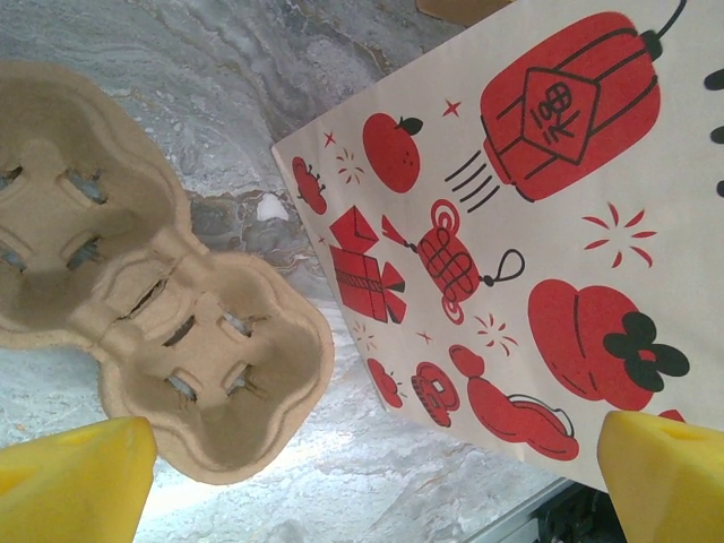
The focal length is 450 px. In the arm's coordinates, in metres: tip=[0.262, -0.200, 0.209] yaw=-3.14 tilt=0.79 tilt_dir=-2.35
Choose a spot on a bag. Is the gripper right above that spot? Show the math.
Bag: pixel (532, 226)
Where the gripper would land: (177, 356)
Error right in the picture ≈ 0.088 m
Error up in the picture ≈ 0.058 m
Picture right, in the arm's axes = (cos(yaw), sin(yaw)) = (cos(-3.14), sin(-3.14)) = (-1.000, -0.002)
Picture up, in the arm's axes = (-sin(yaw), cos(yaw)) = (0.002, -1.000)
Move = error right × picture right + error up × picture up = 0.088 × (-1.000, -0.002) + 0.058 × (0.002, -1.000) = (-0.088, -0.058) m
Target = tip + move = (0.262, -0.200) + (-0.088, -0.058) = (0.174, -0.258) m
Distance to move = √((-0.088)² + (-0.058)²) = 0.105 m
Lined up (within 0.02 m)? 0.105 ≥ 0.02, so no
